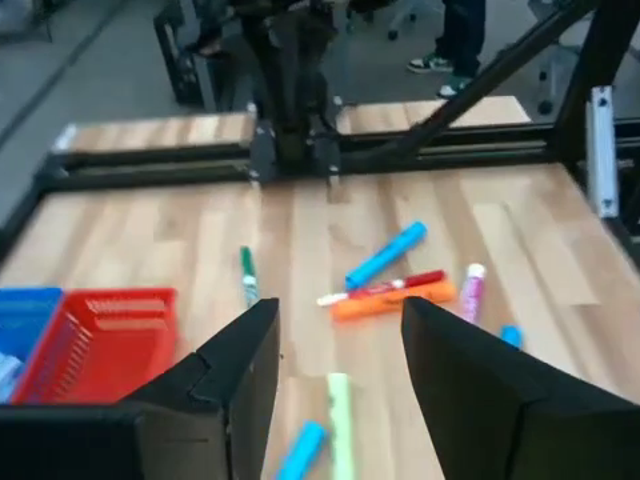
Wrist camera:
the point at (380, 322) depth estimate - 0.430 m.
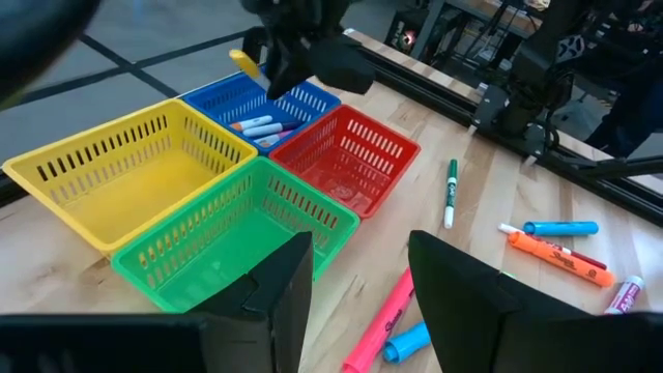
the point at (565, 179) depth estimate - 0.548 m.
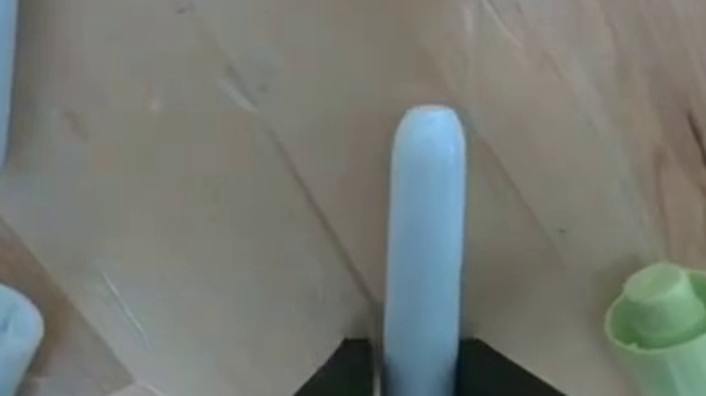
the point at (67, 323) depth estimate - 0.104 m.
